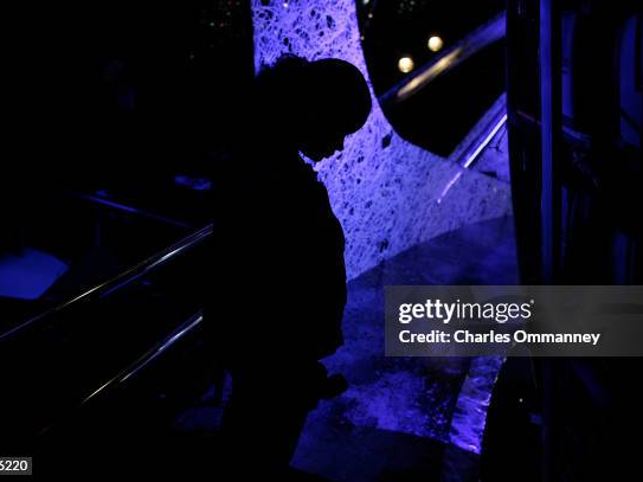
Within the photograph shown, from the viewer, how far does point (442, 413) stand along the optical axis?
263cm

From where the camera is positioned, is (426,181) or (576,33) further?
(426,181)

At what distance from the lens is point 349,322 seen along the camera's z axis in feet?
11.6

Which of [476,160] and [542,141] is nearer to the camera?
[542,141]

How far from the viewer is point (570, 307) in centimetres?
204

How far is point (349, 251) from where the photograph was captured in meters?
3.77

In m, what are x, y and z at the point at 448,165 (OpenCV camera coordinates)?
(1.39, -0.83, 4.78)

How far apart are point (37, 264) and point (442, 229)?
487cm

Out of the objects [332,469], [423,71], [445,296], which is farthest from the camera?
[423,71]

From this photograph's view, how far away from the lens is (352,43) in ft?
11.3

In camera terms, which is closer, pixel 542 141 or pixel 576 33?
pixel 542 141

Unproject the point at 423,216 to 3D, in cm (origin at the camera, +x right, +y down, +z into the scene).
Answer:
(109, -27, 466)

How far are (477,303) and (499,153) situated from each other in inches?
89.0

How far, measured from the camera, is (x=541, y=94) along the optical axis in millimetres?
1653

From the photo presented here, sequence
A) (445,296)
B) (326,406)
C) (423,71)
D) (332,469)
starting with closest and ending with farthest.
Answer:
(332,469) → (326,406) → (445,296) → (423,71)

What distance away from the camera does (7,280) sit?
16.4ft

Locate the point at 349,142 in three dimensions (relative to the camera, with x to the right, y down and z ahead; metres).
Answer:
(0.23, -0.80, 3.55)

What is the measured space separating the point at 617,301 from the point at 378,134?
95.3 inches

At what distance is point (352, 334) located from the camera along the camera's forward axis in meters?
3.37

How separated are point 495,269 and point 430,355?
69.8 inches

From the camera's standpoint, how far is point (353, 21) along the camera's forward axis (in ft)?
11.2

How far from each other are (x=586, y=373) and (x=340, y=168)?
2264 millimetres

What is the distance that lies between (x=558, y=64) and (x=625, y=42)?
78cm
